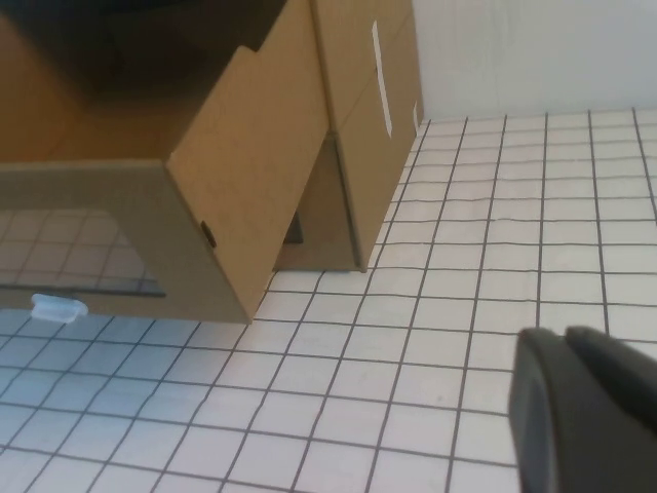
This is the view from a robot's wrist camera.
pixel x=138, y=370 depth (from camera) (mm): 525
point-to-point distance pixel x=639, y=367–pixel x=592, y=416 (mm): 20
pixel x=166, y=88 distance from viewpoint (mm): 555
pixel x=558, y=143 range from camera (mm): 689
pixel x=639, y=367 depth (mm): 96
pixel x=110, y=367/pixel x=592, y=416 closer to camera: pixel x=592, y=416
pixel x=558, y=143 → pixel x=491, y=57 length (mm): 133
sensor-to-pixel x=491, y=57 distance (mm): 731
